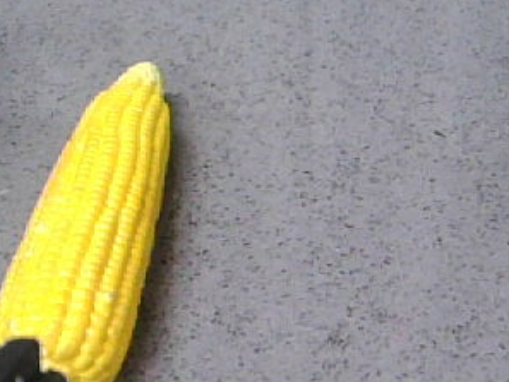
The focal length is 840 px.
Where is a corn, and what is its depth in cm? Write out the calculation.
Position in the image: (69, 295)
Endpoints: (37, 205), (150, 249)
Size in pixels = √((150 − 37)² + (249 − 205)²) = 121 px
True size ≈ 4.7 cm
Distance = focal length × true size ÷ size in pixels = 840 × 4.7 ÷ 121 = 32.6 cm
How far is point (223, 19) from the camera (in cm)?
49.8
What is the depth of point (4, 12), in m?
0.51
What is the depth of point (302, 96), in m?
0.45
